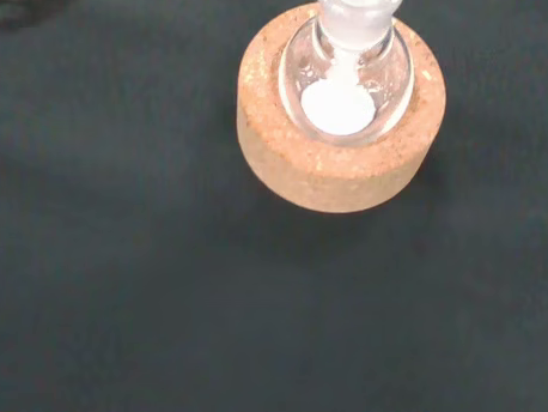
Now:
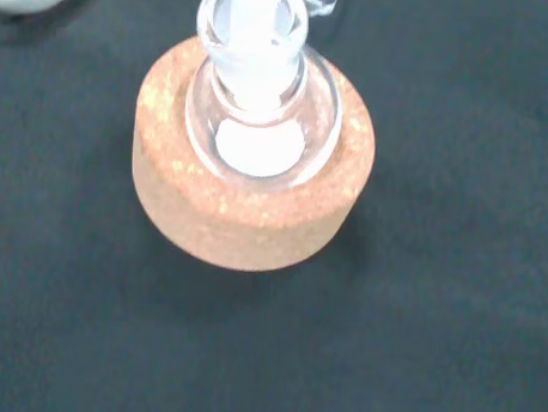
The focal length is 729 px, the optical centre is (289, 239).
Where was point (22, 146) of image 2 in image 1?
[146, 128]
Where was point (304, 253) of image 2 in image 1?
[390, 193]
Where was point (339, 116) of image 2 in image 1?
[412, 69]
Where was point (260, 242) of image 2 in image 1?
[352, 190]
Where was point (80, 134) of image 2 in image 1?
[191, 111]
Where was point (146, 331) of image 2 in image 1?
[267, 272]
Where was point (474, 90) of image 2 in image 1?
[537, 18]
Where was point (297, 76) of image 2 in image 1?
[372, 46]
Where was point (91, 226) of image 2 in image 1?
[211, 190]
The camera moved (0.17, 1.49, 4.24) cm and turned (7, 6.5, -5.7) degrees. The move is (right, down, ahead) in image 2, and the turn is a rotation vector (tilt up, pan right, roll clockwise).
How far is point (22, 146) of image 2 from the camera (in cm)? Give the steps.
Same point in image 1: (146, 128)
Lens distortion: small
With the camera's turn undone = (146, 128) rotated by (-7, -6.5, 5.7) degrees = (68, 198)
Disparity in y = 198 - 146 = 52 px
Pixels from centre = 198 - 239 = -41 px
Depth = (focal length · move down - pixels from centre · move ahead) / disparity = (729 · 1.49 - (-41) · 4.24) / 52 = (1086.21 - (-173.84)) / 52 = 1260.05 / 52 = 24.2 cm
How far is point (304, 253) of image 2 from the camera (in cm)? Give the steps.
Same point in image 1: (390, 193)
Lens distortion: small
With the camera's turn undone = (390, 193) rotated by (-7, -6.5, 5.7) degrees = (306, 288)
Disparity in y = 288 - 253 = 35 px
Pixels from centre = 288 - 239 = 49 px
Depth = (focal length · move down - pixels from centre · move ahead) / disparity = (729 · 1.49 - 49 · 4.24) / 35 = (1086.21 - 207.76) / 35 = 878.45 / 35 = 25.1 cm
